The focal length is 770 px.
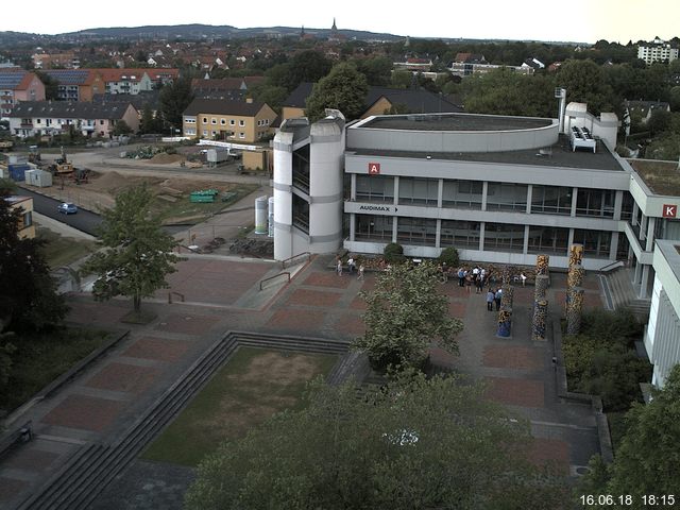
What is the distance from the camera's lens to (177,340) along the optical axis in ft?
110

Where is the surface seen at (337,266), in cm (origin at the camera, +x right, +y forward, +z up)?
(-15, 4306, -63)

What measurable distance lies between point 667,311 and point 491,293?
1249cm

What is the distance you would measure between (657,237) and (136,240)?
24.1m

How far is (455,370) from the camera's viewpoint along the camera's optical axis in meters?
30.7

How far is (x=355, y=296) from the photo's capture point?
3922 centimetres

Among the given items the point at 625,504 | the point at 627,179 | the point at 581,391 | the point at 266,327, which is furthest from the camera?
the point at 627,179

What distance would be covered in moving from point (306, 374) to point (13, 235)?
13.8m

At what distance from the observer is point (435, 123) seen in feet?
183

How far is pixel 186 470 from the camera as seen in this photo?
24094mm

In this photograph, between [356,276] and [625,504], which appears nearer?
[625,504]

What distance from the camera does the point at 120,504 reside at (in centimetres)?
2238

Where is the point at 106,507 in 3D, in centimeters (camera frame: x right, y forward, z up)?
(-676, 2227, -731)

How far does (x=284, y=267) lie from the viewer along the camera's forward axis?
45.0 metres

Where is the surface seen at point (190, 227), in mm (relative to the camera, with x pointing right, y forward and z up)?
(-11550, 59469, 2096)

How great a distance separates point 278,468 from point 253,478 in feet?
2.26

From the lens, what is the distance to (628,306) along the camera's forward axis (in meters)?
35.7

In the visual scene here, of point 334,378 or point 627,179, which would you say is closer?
point 334,378

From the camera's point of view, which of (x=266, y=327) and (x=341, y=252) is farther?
(x=341, y=252)

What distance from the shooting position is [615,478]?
14.7 m

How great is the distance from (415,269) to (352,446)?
15825 mm

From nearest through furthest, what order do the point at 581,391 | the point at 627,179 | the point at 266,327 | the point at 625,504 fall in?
the point at 625,504
the point at 581,391
the point at 266,327
the point at 627,179

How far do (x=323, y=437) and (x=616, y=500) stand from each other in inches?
231
